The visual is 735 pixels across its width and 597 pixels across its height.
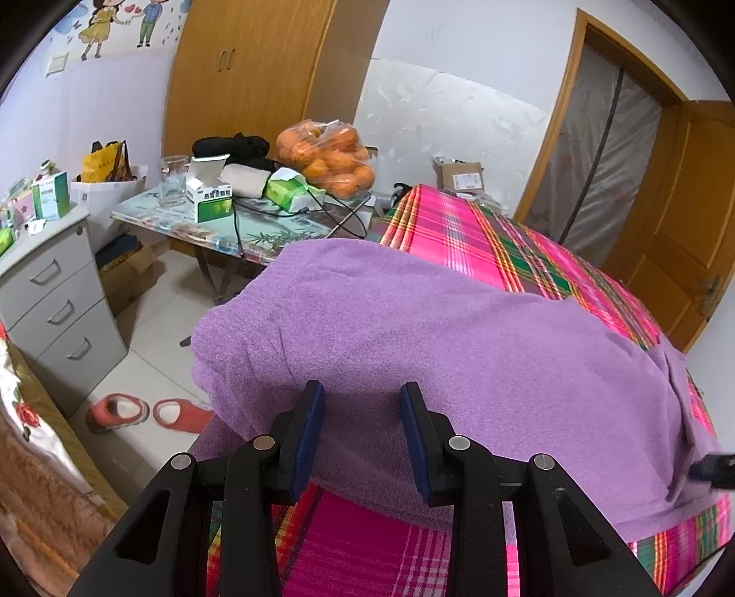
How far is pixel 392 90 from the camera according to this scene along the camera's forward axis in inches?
42.90

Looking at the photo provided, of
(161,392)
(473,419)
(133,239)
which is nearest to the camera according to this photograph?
(473,419)

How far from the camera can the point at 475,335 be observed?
0.175 m

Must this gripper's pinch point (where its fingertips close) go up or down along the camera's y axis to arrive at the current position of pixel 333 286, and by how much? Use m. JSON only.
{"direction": "up", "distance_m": 0.052}

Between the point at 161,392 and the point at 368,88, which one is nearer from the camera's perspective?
the point at 161,392

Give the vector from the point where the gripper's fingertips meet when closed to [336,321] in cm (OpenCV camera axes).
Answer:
(-1.5, -3.2, 1.8)

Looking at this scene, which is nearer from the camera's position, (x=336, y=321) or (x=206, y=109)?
(x=336, y=321)

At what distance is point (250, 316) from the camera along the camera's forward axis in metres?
0.136

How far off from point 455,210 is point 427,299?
0.379 m

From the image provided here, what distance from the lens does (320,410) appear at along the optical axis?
10.5cm

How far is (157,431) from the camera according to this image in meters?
0.641

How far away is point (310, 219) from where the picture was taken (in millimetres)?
604

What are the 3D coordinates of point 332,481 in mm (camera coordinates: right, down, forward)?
(-13, 65, 97)

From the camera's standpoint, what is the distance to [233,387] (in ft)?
0.349

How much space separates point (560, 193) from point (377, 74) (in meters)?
1.257

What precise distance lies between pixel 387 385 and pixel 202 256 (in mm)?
734

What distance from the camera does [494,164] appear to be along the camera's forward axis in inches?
46.03

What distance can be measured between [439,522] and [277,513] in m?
0.065

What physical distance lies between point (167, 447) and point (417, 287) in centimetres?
85.4

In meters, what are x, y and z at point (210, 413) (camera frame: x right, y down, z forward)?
(-0.485, 0.303, 0.752)

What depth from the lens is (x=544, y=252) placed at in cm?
46.3

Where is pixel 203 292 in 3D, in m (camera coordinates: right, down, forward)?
(-0.755, -0.107, 1.162)

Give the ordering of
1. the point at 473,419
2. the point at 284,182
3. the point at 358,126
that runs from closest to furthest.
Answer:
the point at 473,419 → the point at 284,182 → the point at 358,126

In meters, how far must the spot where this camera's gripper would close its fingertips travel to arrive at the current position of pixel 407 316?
0.054

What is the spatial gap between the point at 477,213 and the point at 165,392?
3.405 feet

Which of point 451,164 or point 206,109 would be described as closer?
point 206,109

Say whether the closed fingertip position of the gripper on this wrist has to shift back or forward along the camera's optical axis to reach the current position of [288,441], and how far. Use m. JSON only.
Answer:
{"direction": "back", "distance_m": 0.053}
